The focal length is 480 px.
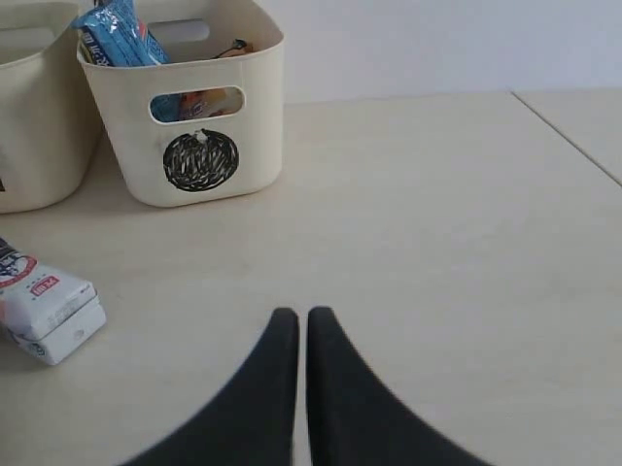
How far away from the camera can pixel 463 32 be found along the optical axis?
0.626 meters

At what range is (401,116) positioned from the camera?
2.060 feet

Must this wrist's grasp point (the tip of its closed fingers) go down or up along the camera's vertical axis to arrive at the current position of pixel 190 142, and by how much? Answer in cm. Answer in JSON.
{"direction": "up", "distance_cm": 9.4}

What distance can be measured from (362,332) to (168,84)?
9.61 inches

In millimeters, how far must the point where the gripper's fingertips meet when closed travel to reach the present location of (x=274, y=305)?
248

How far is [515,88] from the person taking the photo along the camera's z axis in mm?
681

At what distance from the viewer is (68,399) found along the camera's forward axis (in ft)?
0.996

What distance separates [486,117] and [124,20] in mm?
437

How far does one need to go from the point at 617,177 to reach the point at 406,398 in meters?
0.356

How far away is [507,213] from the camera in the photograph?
45.2 centimetres

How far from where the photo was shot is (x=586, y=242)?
41.6cm

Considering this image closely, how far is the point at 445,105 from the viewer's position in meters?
0.653

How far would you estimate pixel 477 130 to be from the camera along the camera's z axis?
59.1 centimetres

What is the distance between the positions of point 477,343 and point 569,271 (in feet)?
0.380

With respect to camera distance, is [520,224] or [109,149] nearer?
[520,224]

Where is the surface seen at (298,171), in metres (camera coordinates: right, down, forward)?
(-0.012, -0.045, 0.521)

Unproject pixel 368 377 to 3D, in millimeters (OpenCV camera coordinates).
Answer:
(11, 29, 85)

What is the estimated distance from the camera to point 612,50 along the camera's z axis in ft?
2.158

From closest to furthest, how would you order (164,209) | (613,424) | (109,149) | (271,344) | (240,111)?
(271,344), (613,424), (240,111), (164,209), (109,149)

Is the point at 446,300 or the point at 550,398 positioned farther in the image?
the point at 446,300

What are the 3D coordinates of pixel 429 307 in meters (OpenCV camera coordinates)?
(0.090, 0.071, 0.360)

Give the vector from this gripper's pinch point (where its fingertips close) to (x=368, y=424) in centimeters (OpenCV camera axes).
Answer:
(0.9, -0.1, -5.1)

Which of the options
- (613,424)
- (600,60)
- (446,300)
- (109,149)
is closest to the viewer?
(613,424)

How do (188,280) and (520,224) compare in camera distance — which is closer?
(188,280)

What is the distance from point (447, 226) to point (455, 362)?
0.149 meters

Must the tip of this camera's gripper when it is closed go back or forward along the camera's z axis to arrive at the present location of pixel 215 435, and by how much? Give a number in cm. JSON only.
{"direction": "back", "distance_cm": 5.5}

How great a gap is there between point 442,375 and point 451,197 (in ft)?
0.685
